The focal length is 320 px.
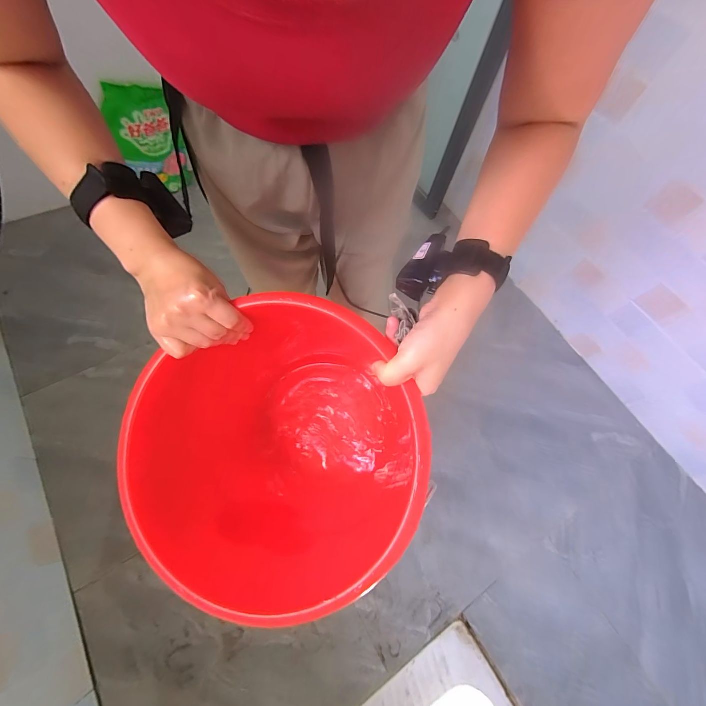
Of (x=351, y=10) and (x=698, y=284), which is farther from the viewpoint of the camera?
(x=698, y=284)

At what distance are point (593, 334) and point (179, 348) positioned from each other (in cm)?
128.3

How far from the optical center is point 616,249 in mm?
936

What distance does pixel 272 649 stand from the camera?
2.650 feet

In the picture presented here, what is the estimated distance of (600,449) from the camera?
43.30 inches

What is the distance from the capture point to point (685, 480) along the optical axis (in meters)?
1.057

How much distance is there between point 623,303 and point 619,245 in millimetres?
182

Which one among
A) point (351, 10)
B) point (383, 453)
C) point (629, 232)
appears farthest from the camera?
point (629, 232)

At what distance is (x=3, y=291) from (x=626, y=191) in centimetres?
189.3

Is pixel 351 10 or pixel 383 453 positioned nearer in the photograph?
pixel 351 10

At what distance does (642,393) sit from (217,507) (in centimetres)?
133.0

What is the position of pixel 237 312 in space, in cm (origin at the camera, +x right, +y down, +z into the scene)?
(-11.5, -4.1, 31.9)

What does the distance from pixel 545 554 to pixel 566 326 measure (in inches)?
29.37

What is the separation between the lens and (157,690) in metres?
0.752

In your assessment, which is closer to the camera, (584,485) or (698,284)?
(698,284)

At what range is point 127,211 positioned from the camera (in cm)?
30.1

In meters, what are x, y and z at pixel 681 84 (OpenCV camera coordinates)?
(0.781, -0.638, 0.760)

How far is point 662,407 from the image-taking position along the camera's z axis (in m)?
1.047

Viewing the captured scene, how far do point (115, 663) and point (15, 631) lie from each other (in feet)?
0.732

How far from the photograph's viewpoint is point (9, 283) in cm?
104.0

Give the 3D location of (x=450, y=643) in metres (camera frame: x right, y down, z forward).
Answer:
(0.258, 0.772, 0.849)

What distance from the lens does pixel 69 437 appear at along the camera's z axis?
89.5 centimetres

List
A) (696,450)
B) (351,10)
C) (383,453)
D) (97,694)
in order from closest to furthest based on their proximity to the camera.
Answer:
(351,10) < (383,453) < (97,694) < (696,450)
